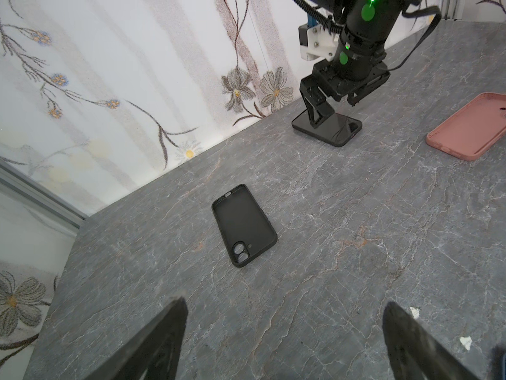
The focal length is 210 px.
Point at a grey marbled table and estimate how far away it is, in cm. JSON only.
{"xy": [367, 231], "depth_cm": 28.4}
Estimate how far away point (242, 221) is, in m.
0.355
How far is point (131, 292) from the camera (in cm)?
33.7
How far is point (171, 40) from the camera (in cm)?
45.1
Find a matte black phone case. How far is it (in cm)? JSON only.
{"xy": [244, 224], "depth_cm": 35.1}
